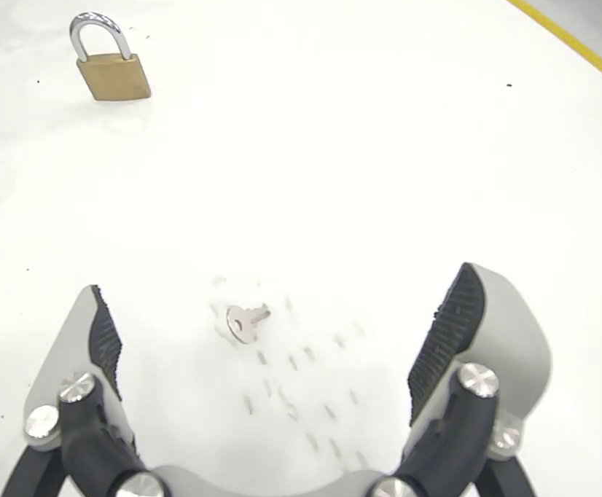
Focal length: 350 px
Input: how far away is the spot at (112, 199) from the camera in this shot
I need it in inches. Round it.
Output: 9 inches
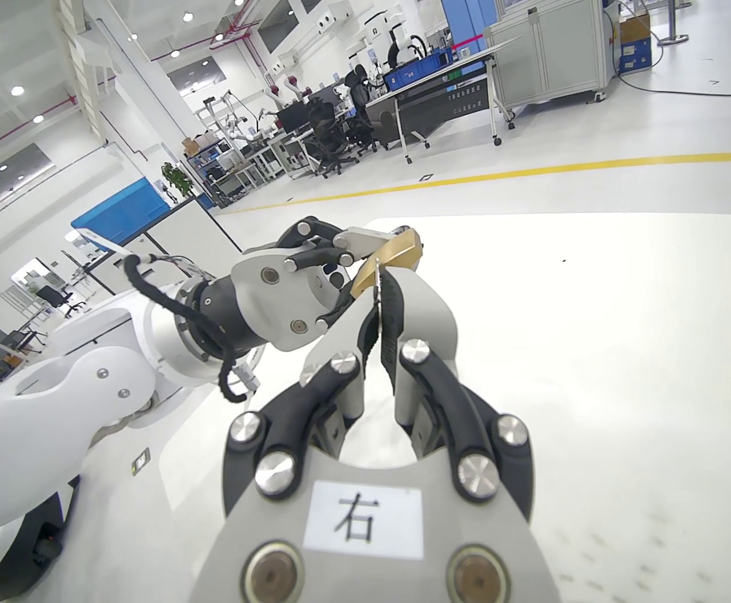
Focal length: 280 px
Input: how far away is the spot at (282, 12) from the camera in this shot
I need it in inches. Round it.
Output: 196 inches
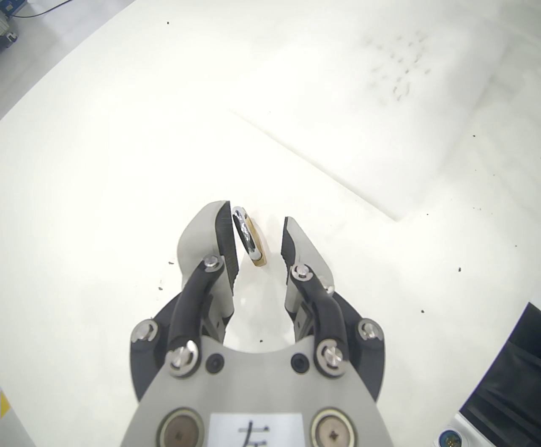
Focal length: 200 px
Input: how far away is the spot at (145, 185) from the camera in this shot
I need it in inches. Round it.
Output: 8 inches
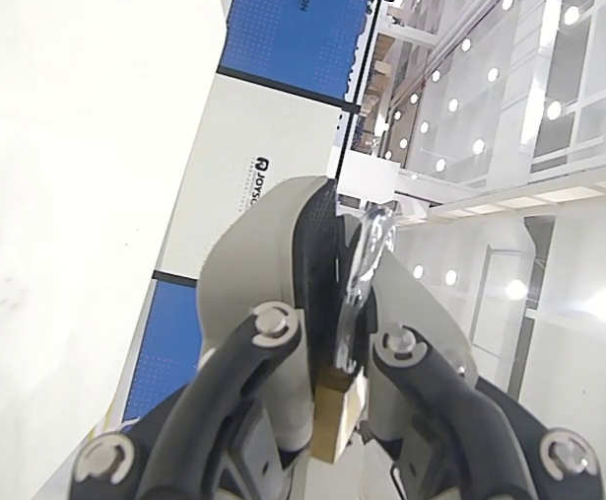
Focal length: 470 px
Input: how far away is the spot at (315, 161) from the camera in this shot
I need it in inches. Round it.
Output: 127 inches
